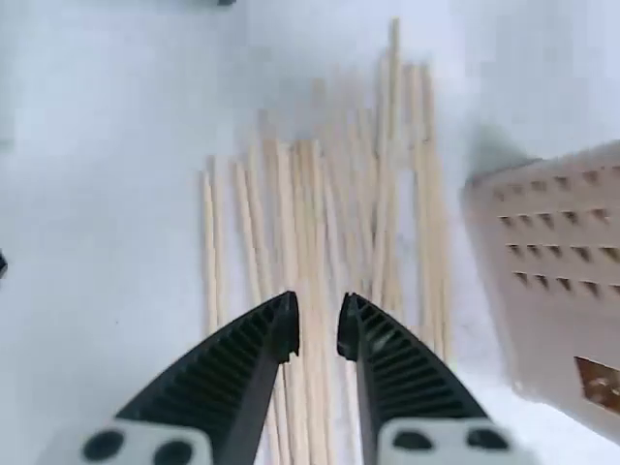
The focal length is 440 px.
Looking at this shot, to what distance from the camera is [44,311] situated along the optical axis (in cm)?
23.2

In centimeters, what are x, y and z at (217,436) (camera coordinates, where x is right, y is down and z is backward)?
(-1.8, 3.7, -7.9)

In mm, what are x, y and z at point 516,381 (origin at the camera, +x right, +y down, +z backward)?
(128, 96, -285)

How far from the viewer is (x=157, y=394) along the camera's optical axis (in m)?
0.09

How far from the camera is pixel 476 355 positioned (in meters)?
0.28

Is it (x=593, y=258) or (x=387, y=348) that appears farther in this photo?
(x=593, y=258)

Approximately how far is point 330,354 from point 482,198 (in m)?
0.13

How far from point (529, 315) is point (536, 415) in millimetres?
85

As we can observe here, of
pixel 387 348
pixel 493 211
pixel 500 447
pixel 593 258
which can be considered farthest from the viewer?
pixel 493 211

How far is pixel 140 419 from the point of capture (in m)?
0.08

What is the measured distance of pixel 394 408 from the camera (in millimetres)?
85

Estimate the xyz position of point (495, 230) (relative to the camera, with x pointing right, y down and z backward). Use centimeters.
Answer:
(10.6, -0.2, -26.4)

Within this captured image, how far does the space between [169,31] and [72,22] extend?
0.171ft

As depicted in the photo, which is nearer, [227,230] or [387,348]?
[387,348]

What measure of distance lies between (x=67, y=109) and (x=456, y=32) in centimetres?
24.8

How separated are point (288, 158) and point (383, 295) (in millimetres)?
102

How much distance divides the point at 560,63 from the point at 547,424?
0.820 feet

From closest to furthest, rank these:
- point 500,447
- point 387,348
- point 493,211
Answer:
point 500,447, point 387,348, point 493,211

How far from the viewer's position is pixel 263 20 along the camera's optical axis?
26.7 centimetres

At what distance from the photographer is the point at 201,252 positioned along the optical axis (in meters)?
0.25

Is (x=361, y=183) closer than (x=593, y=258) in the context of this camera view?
No

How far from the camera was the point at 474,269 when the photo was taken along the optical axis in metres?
0.28

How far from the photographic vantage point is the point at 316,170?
0.26m
